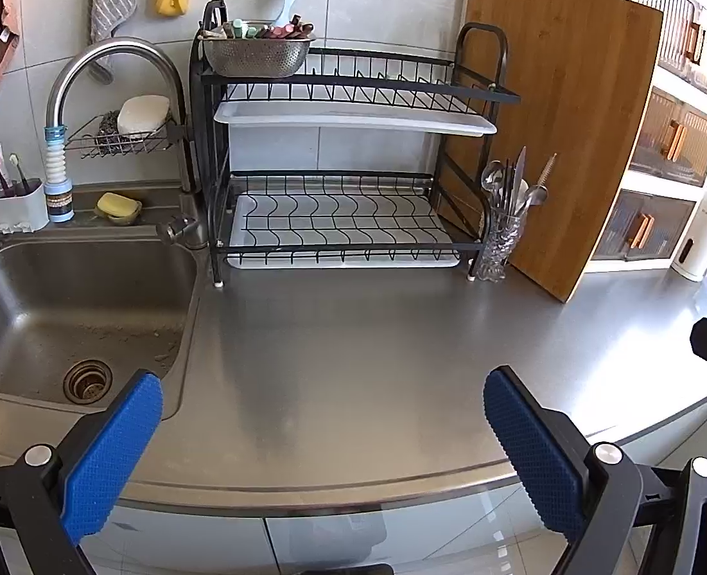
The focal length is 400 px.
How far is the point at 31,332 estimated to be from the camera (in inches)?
26.76

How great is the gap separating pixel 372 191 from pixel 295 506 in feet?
1.928

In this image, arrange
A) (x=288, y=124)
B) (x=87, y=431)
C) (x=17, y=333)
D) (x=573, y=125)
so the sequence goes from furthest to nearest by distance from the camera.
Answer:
(x=17, y=333) → (x=573, y=125) → (x=288, y=124) → (x=87, y=431)

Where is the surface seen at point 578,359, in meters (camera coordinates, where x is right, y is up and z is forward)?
(0.339, -0.112, 0.521)

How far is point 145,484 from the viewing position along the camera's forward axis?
327 millimetres

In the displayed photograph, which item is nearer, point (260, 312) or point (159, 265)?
point (260, 312)

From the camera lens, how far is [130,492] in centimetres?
31.5

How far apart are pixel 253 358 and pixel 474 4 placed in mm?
663

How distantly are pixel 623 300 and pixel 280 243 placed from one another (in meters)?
0.651

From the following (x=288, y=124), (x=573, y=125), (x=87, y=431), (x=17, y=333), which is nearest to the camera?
(x=87, y=431)

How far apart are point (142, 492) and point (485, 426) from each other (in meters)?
0.383

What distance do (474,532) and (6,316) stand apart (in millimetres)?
1139

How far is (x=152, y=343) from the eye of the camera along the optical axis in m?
0.740

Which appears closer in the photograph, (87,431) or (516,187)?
(87,431)

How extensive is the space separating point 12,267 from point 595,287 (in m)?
1.198

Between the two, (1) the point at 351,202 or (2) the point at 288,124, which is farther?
(1) the point at 351,202

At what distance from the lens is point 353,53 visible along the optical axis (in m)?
0.599

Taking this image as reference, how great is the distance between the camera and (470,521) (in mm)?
615

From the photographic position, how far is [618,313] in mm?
612

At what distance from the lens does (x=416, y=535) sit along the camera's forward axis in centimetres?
60.8

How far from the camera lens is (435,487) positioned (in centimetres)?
36.9

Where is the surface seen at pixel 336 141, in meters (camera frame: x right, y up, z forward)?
(-0.031, 0.275, 0.714)

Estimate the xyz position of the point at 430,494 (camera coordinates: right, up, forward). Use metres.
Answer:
(0.082, -0.215, 0.366)
